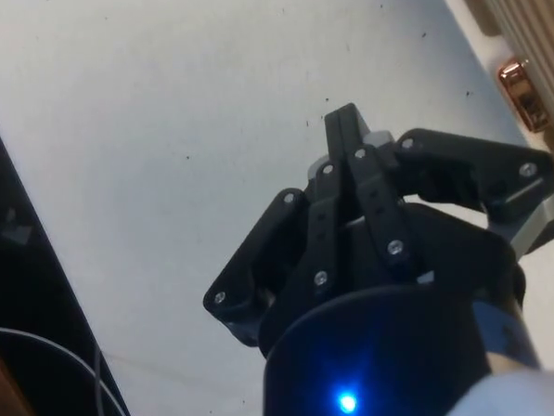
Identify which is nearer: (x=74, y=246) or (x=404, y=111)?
(x=404, y=111)

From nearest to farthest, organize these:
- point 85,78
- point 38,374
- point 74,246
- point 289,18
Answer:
point 289,18
point 85,78
point 74,246
point 38,374

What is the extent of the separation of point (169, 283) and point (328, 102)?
11.35 inches

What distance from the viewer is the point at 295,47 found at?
0.440m

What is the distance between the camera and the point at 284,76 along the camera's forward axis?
1.495 feet

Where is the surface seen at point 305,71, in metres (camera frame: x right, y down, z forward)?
(0.023, -0.108, 0.450)

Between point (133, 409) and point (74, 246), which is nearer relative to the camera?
point (74, 246)

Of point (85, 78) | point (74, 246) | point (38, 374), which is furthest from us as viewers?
point (38, 374)

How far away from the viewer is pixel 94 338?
0.714 m

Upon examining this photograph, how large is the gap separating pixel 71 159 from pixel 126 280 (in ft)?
0.531

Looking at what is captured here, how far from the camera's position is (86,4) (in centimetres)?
44.6

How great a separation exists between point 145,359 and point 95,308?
10.0 cm

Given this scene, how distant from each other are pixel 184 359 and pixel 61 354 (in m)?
0.173

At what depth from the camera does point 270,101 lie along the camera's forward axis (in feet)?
1.545

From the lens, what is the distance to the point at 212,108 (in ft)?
1.588

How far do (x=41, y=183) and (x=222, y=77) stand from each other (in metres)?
0.231

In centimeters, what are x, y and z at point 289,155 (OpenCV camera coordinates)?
(1.2, -4.7, 50.0)

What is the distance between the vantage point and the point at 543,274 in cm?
53.8

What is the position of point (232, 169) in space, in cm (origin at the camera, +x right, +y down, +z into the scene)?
(-4.1, -3.6, 52.0)

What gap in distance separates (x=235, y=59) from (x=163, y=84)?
0.224ft

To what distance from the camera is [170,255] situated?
1.971 ft

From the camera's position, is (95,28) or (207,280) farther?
(207,280)

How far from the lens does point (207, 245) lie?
584 millimetres
